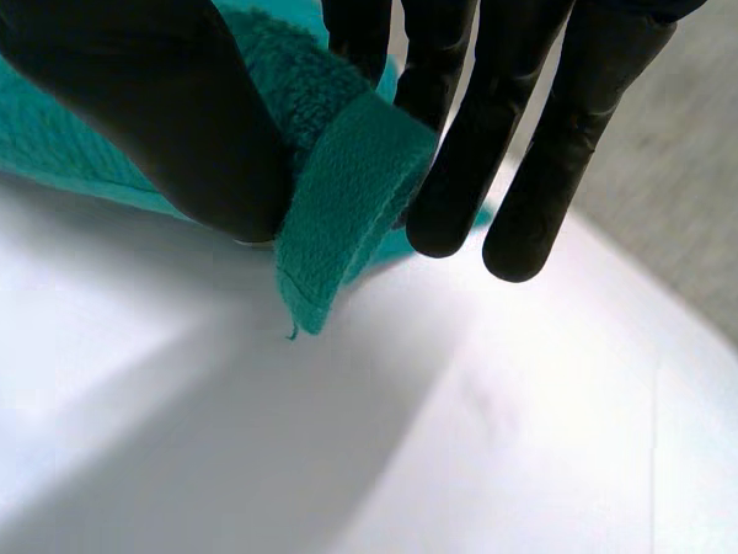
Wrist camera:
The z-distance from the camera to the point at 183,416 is 170 millimeters.
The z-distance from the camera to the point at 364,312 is 257 millimeters.
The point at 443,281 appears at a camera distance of 320 millimeters.
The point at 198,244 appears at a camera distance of 228 millimeters.
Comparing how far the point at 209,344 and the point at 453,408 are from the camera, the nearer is the point at 209,344.
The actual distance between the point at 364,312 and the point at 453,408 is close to 66 millimeters.
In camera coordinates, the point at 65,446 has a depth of 145 millimeters.
